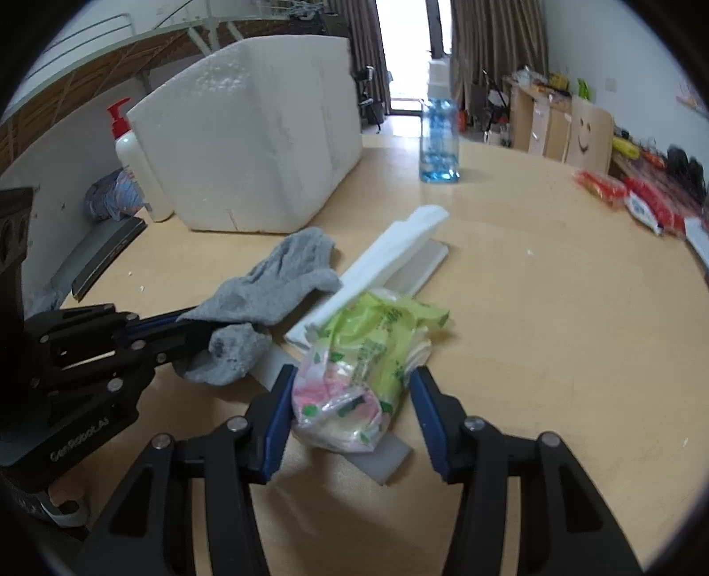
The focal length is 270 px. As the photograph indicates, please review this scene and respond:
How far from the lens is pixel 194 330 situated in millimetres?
118

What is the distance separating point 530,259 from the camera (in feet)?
0.556

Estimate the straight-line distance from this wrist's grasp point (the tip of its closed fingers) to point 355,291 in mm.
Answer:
44

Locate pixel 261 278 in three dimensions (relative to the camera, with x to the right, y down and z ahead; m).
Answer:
(-0.061, -0.015, 0.171)

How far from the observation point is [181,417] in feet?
0.421

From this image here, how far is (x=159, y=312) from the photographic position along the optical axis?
18.7 cm

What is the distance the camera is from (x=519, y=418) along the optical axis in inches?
4.22

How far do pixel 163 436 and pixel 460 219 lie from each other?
23.5cm

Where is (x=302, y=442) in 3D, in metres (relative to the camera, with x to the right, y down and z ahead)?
(-0.025, 0.067, 0.116)

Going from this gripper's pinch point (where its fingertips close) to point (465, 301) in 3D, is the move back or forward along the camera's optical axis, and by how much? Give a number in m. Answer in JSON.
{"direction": "forward", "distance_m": 0.026}

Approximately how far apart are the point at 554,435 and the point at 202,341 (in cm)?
15.6

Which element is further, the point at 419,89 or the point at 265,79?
the point at 419,89

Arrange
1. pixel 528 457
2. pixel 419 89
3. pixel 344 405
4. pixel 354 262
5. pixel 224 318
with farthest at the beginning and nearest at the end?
pixel 419 89 → pixel 354 262 → pixel 224 318 → pixel 344 405 → pixel 528 457

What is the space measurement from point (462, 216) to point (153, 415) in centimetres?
27.8

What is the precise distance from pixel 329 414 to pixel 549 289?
0.530 feet

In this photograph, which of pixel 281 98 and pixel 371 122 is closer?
pixel 281 98

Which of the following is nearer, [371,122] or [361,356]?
[361,356]

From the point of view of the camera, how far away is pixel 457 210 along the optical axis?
0.214 metres

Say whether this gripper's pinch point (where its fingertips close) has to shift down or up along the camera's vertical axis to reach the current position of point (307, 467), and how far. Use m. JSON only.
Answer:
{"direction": "down", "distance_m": 0.041}

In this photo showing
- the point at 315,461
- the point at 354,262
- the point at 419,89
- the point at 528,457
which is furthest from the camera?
the point at 419,89

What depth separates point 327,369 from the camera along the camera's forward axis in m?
0.094

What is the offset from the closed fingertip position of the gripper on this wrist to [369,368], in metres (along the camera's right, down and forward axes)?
(0.004, -0.012, -0.031)

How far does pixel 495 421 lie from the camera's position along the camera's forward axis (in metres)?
0.109

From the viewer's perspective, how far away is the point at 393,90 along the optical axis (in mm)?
2754

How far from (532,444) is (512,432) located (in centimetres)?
4.7

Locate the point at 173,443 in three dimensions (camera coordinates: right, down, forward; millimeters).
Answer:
(-55, 43, 60)

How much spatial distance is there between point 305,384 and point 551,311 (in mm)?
152
